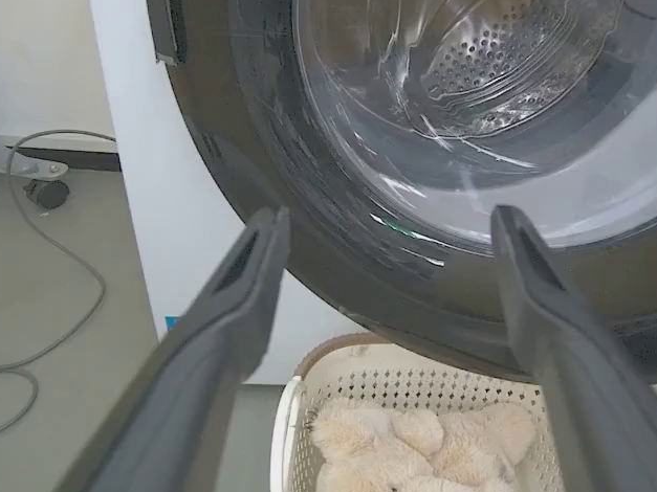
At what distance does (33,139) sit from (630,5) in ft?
3.572

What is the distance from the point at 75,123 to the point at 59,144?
0.202 ft

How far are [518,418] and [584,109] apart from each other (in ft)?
1.097

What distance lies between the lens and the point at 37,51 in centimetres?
98.2

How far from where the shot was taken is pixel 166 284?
0.560 metres

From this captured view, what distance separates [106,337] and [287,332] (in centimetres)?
31.2

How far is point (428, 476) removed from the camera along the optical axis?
0.448m

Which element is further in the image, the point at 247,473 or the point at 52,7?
the point at 52,7

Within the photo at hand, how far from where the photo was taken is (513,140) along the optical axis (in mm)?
464

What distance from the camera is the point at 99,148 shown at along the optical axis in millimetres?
1086

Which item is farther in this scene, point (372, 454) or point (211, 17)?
point (372, 454)

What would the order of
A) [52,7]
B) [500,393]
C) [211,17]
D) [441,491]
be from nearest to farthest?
1. [211,17]
2. [441,491]
3. [500,393]
4. [52,7]

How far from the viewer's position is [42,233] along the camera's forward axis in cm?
95.0

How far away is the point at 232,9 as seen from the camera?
35.3 cm

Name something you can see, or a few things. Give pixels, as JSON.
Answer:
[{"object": "steel drum", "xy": [509, 52]}]

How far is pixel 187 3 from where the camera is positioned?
0.347 meters

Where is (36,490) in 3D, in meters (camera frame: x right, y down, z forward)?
(-0.302, 0.254, 0.598)

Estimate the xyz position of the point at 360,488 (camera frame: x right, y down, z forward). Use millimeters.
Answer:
(28, 198, 441)
